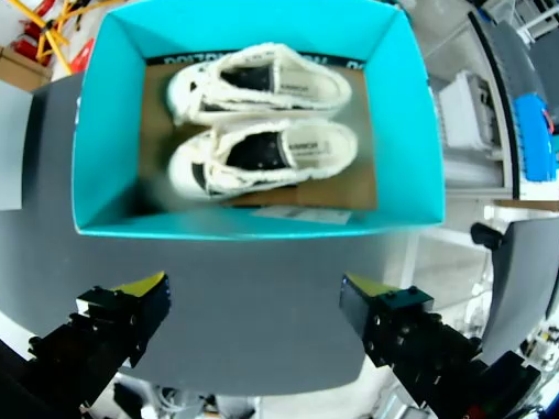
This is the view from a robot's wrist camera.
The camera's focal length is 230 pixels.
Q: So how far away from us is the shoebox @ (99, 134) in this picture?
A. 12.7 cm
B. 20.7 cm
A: B
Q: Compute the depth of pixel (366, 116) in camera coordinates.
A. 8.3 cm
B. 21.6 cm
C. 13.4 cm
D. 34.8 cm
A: D
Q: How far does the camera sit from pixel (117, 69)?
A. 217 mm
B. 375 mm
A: A
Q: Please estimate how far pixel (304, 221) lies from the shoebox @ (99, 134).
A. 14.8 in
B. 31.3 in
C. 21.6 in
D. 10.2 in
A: D
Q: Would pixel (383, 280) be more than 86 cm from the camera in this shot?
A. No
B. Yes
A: A
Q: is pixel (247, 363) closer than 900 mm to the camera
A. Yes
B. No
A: A
